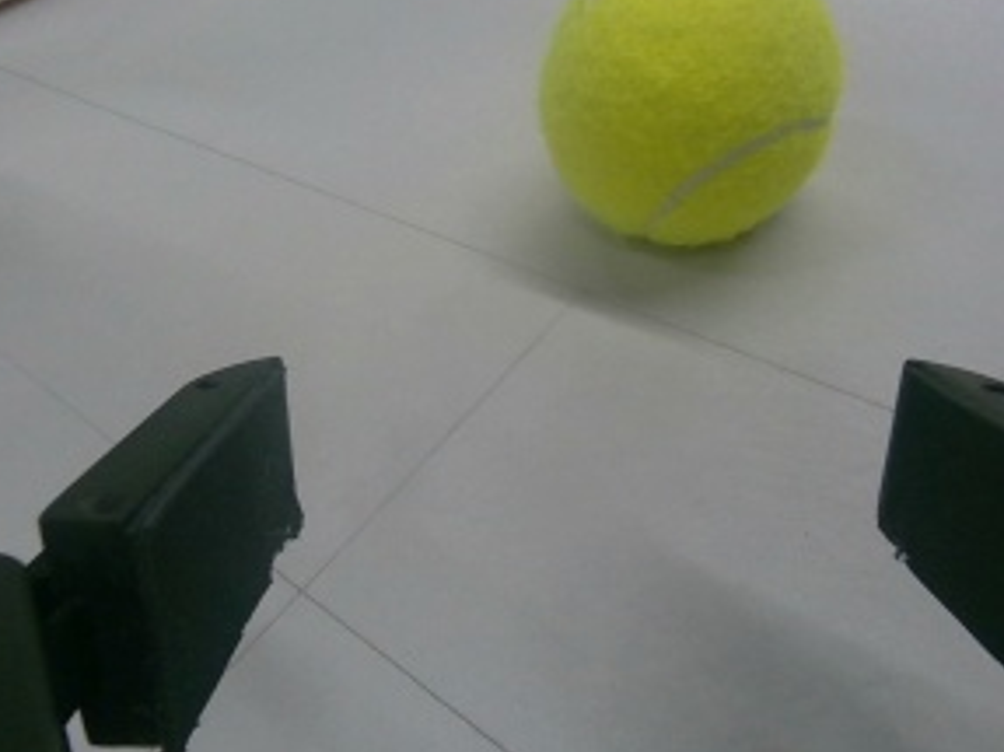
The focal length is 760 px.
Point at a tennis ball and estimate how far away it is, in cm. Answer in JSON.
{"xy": [690, 89], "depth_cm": 14.5}
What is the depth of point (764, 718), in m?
0.114
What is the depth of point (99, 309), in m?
0.201
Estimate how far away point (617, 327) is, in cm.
17.4
